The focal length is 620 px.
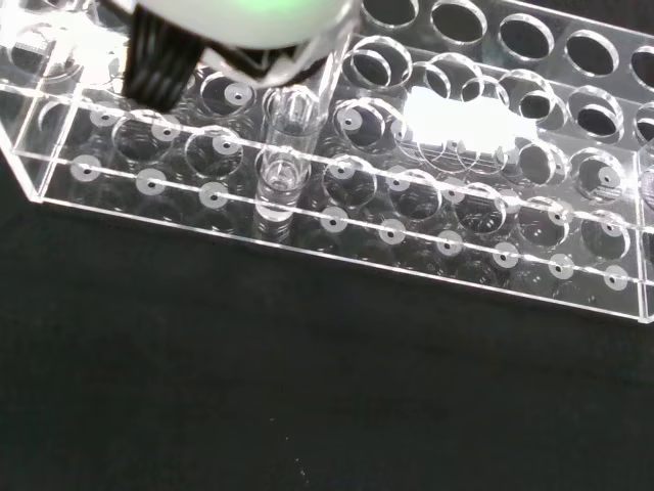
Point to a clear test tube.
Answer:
[284, 153]

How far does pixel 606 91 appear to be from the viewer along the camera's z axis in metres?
0.221

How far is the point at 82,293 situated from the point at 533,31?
184 mm

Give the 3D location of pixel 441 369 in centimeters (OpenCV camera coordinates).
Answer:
(4.2, 4.7, 23.7)

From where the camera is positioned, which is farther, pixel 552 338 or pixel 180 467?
pixel 552 338

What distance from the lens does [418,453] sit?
0.224 metres

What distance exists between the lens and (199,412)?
0.709ft

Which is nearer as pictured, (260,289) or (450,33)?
(450,33)

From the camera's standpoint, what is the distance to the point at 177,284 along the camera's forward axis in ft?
0.762

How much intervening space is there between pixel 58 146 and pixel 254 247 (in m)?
0.077

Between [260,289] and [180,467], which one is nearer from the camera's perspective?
[180,467]

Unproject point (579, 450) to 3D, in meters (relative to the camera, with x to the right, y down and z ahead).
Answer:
(0.093, 0.076, 0.235)

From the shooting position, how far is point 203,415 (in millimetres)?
216

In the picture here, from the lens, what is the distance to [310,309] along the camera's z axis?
237 millimetres

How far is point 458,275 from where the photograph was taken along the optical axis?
0.829ft

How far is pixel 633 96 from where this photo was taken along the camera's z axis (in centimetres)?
22.2

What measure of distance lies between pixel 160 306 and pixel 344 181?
0.266 feet

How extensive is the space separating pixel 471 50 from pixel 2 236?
0.178 m
